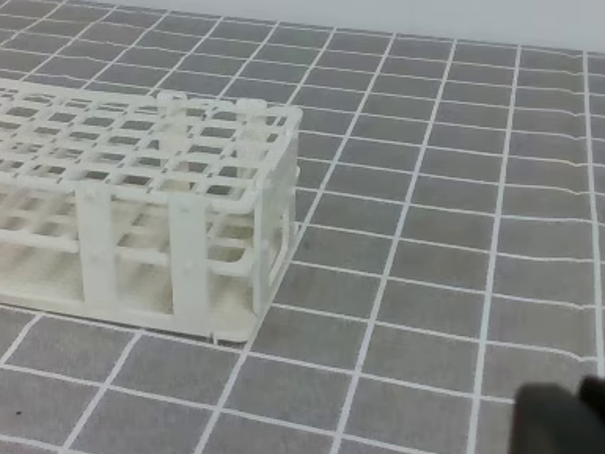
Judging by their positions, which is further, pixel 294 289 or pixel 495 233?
pixel 495 233

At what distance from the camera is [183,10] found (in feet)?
2.72

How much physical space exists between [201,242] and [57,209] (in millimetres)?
63

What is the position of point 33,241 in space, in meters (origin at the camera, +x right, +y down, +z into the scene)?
(-0.113, 0.006, 0.395)

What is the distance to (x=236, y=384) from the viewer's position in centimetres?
38.3

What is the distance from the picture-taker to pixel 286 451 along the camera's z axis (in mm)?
351

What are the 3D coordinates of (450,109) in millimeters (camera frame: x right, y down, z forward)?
(98, -79, 657)

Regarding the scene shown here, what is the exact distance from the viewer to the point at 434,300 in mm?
448

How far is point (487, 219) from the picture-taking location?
52.1 cm

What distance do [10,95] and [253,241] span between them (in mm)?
170

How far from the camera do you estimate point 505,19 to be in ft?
2.55

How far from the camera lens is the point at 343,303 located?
0.44 m

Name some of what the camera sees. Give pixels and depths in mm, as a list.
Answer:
- holder (41, 194): 390 mm

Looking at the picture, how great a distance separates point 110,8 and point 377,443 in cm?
56.5

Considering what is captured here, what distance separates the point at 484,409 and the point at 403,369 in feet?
0.12

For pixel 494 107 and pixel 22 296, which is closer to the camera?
pixel 22 296

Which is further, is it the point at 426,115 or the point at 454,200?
the point at 426,115

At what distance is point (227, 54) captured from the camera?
733 millimetres
